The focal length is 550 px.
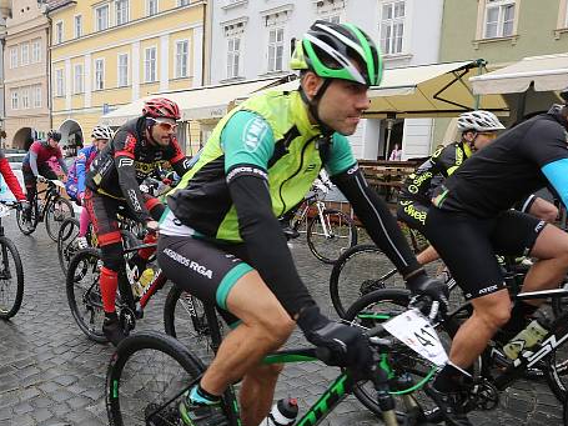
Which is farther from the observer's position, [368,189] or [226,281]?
[368,189]

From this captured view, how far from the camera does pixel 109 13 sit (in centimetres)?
3173

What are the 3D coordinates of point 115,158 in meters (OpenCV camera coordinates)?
(-1.43, -0.47, 4.52)

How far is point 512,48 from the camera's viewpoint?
55.0 feet

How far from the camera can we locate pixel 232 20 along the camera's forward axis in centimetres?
2450

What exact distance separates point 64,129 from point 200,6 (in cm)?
1464

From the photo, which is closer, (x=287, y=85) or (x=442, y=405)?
(x=442, y=405)

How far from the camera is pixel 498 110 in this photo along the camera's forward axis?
1447 centimetres

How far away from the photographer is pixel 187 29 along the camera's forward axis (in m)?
26.7

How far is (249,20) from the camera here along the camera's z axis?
2385 cm

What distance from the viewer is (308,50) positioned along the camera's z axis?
82.1 inches

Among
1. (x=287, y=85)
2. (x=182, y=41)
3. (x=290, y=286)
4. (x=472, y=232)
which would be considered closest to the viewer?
(x=290, y=286)

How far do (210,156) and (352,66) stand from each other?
2.21 ft

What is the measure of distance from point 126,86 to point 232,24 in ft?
30.3

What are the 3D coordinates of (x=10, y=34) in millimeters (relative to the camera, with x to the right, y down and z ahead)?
(-20987, -13718, 40448)

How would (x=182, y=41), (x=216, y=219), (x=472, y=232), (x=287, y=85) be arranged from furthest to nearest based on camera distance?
(x=182, y=41) → (x=287, y=85) → (x=472, y=232) → (x=216, y=219)

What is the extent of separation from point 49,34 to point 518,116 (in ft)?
111

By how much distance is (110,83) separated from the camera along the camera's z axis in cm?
3183

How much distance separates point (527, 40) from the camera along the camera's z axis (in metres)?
16.5

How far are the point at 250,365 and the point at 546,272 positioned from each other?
2333 mm

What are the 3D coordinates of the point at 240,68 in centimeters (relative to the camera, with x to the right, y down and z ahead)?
(-201, -639, 2451)

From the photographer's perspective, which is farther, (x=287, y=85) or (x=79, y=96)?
(x=79, y=96)

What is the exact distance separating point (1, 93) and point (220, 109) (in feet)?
113
